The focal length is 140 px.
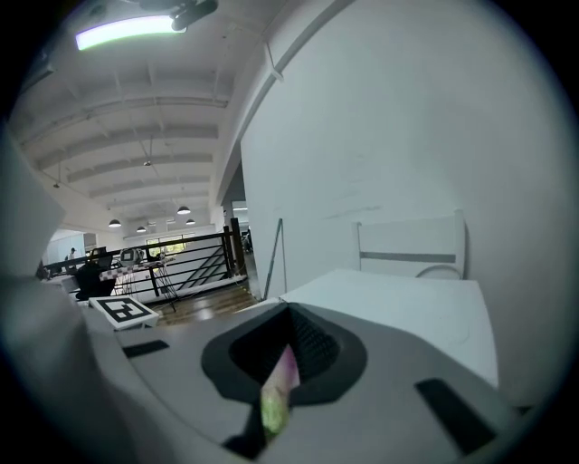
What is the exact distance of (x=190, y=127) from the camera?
2.212m

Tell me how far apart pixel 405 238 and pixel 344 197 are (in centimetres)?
27.6

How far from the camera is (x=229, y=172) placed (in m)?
2.225

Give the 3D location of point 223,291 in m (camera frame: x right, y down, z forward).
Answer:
(-1.160, 0.970, 2.070)

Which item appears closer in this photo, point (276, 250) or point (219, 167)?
point (276, 250)

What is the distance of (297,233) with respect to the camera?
80.9 cm

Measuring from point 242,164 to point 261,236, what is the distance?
3.022ft

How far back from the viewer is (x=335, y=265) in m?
0.600

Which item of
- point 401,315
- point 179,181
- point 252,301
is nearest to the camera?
point 401,315

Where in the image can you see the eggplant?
[279, 392]

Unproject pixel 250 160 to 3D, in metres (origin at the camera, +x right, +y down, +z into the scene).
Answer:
(-0.428, -0.755, 1.279)

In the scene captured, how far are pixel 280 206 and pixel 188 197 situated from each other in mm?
6166

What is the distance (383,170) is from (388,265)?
31.2cm

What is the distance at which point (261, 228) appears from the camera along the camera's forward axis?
1.232 metres

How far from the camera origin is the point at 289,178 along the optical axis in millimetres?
786

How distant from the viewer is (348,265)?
1.770 feet

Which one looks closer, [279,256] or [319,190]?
[319,190]

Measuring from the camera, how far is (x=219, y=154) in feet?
8.247
